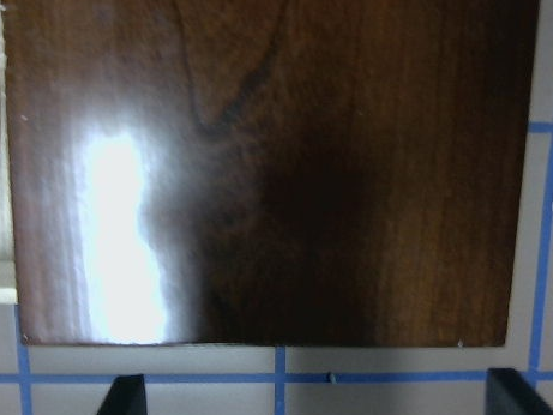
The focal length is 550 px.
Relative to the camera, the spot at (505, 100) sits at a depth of 0.279 m.
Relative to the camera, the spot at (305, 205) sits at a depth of 0.288 m.
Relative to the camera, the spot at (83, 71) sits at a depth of 0.269 m.
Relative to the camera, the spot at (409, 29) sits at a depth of 0.268 m.
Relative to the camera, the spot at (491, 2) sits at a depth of 0.267 m.
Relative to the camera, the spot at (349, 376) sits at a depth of 0.541 m.
